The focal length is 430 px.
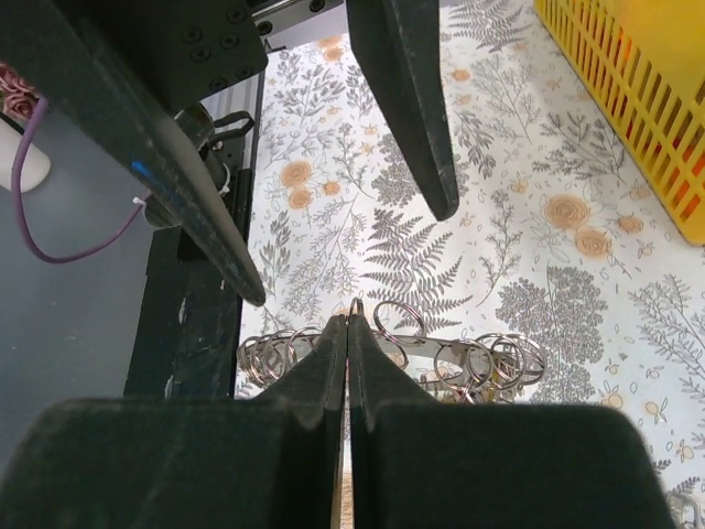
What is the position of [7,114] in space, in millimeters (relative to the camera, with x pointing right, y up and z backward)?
(-572, 257, -708)

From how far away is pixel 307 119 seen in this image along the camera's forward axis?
571mm

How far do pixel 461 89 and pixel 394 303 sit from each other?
0.958ft

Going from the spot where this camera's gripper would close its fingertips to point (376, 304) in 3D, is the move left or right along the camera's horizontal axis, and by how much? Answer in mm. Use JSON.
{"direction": "right", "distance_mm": 24}

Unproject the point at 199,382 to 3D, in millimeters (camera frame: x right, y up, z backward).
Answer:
(-152, -113, -428)

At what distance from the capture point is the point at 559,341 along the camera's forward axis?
0.361 m

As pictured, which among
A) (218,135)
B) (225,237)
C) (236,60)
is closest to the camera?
(225,237)

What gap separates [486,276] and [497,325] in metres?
0.050

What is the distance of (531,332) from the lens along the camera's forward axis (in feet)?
1.216

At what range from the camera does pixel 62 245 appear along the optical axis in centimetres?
58.1

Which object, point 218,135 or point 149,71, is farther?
point 218,135

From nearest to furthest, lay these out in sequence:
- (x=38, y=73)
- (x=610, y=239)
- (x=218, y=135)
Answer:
1. (x=38, y=73)
2. (x=610, y=239)
3. (x=218, y=135)

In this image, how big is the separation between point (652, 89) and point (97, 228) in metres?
0.638

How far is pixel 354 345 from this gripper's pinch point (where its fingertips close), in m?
0.037

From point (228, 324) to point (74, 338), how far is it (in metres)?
0.199

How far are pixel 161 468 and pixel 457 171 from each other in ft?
1.551

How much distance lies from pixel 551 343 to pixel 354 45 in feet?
1.004

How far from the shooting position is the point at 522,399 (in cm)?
34.7

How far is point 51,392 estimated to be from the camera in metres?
0.468

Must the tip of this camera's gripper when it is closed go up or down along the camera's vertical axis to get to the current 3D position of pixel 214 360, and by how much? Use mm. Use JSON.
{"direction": "down", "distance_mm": 73}

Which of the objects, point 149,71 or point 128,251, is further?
point 128,251

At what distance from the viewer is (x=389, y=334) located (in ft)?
1.291

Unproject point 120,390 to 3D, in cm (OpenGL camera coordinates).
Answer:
(-24.1, -12.6, -44.6)

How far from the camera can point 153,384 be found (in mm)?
439

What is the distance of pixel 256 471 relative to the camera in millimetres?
31

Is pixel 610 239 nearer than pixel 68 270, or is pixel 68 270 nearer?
pixel 610 239

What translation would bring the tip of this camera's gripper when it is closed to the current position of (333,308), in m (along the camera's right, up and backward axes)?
(-0.018, -0.019, -0.280)
